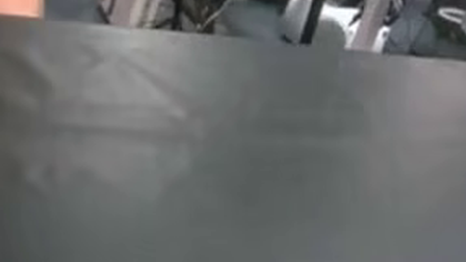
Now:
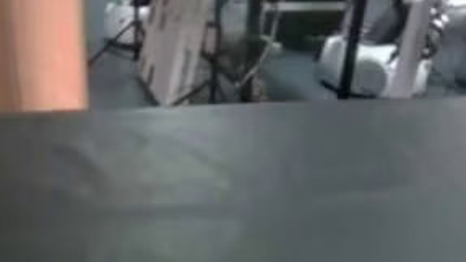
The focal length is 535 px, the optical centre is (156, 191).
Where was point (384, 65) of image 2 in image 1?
[344, 27]
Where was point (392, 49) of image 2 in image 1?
[354, 12]
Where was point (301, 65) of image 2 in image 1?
[264, 17]
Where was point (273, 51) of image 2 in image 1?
out of view
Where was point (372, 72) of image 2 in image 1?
[332, 33]
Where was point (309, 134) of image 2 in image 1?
[270, 74]
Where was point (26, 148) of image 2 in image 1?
out of view
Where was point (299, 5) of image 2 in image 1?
out of view
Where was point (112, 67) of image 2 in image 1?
out of view
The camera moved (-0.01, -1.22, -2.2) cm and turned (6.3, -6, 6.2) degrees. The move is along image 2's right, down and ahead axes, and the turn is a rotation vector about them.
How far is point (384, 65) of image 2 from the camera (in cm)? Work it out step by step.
Match in image 1: (344, 27)
Lens distortion: small
With the camera's turn undone = (344, 27) rotated by (-6.3, 6, -6.2) degrees = (387, 62)
Shift in x = 387 - 384 = 3 px, too small to triangulate
Estimated depth ≈ 272.2 cm
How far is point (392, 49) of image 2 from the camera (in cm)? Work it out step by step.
Match in image 1: (354, 12)
Lens distortion: small
With the camera's turn undone = (354, 12) rotated by (-6.3, 6, -6.2) degrees = (395, 46)
Shift in x = 395 - 392 = 3 px, too small to triangulate
Estimated depth ≈ 279.0 cm
